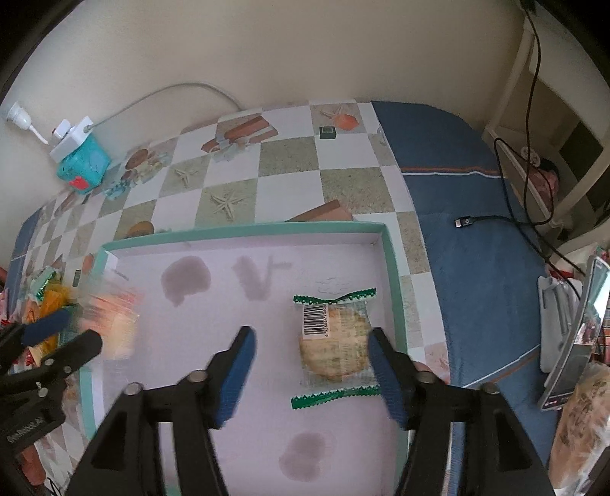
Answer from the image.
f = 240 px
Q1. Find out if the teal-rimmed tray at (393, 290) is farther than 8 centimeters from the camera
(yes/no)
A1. yes

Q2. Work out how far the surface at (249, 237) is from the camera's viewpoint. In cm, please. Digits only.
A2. 19.0

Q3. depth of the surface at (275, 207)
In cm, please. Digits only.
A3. 21.8

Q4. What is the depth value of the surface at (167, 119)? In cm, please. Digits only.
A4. 27.3

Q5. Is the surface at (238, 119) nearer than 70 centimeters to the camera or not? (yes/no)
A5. yes

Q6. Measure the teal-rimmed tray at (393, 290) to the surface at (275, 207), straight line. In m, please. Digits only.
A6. 0.132

